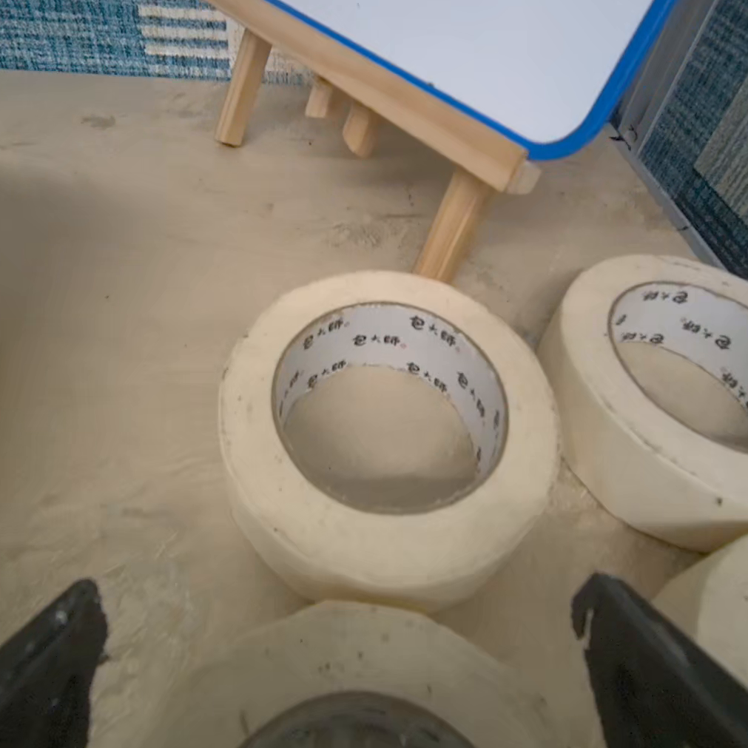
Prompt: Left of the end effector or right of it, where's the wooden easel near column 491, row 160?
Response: right

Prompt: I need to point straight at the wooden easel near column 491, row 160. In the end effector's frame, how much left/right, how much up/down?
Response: 1.9 inches to the right; 2.3 inches up

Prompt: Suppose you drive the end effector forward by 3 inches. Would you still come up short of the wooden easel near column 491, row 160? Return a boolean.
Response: True

